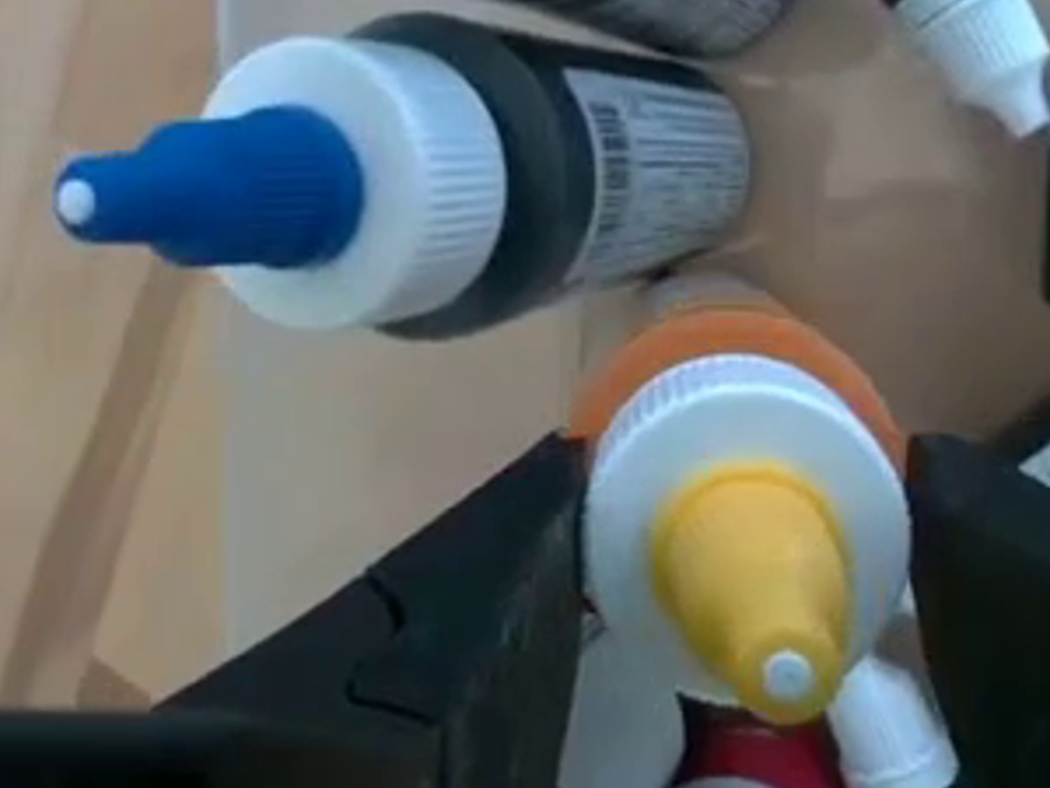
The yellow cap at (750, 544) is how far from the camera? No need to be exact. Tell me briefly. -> I'd estimate 3 inches.
